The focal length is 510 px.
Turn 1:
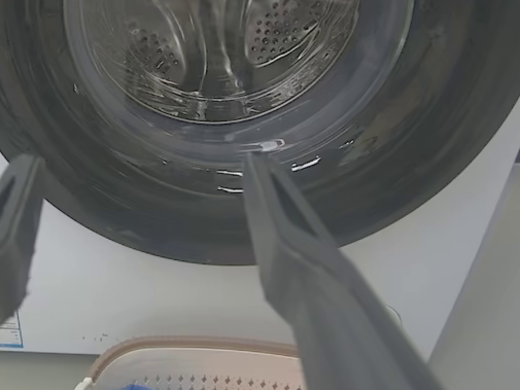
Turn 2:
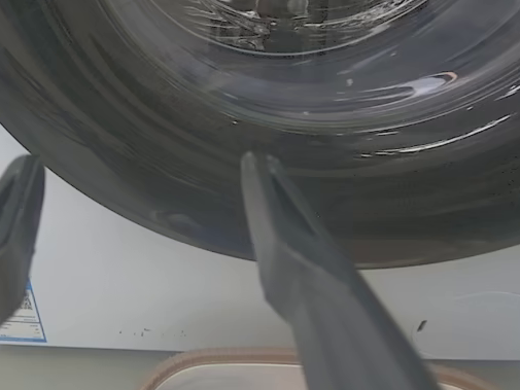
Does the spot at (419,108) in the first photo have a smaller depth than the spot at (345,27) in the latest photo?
Nope
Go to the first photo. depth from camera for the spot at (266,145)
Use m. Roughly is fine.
0.53 m
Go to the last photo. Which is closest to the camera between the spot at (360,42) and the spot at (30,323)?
The spot at (360,42)
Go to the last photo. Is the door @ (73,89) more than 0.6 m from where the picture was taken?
Nope
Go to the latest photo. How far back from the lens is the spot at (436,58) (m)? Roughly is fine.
0.37 m
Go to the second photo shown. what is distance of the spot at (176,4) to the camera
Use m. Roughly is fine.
0.34 m
